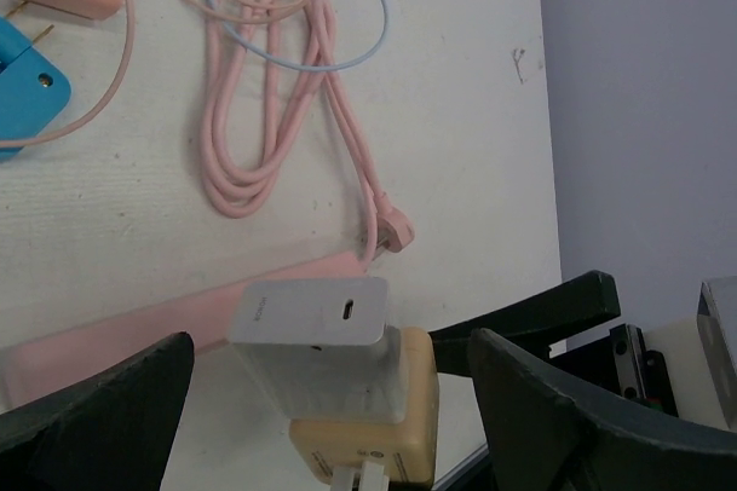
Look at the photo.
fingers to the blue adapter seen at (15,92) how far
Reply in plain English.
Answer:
Straight-line range from the fingertips to the blue adapter seen at (15,92): 17.9 cm.
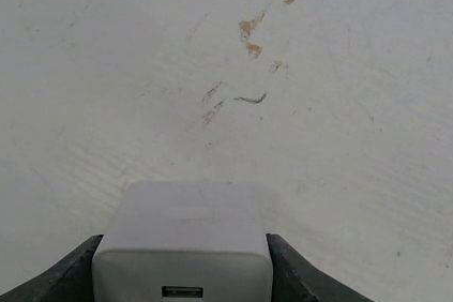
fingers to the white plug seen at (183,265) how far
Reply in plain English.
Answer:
Straight-line range from the fingertips to the white plug seen at (183,265): 2.6 cm.
